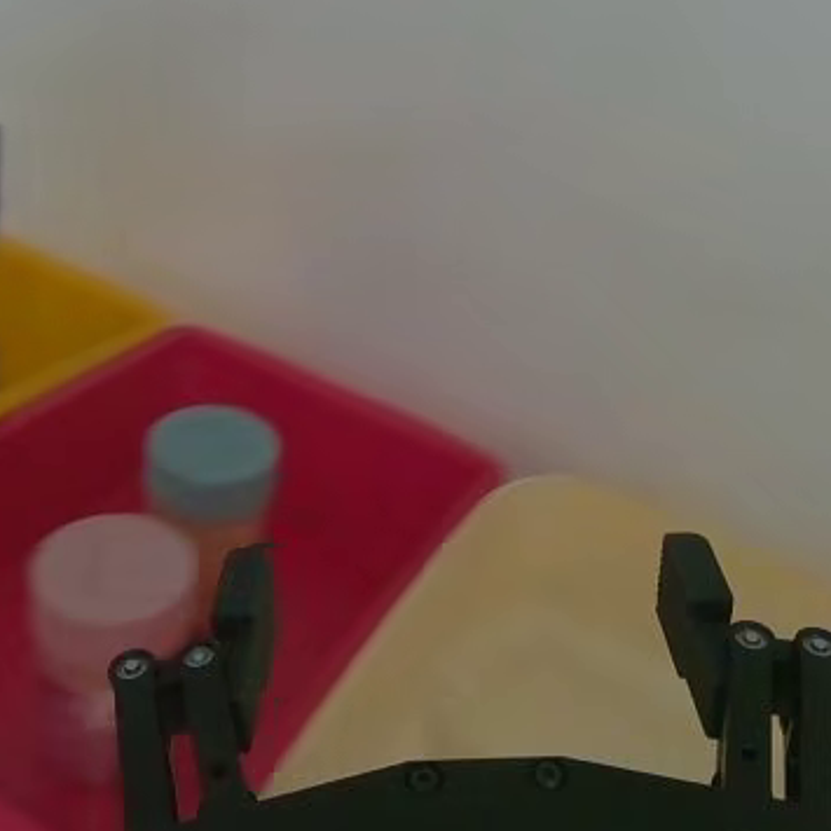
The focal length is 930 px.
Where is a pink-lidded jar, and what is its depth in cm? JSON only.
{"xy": [113, 581], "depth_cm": 28.6}
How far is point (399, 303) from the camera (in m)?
0.470
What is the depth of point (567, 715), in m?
0.382
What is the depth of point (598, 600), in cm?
41.7
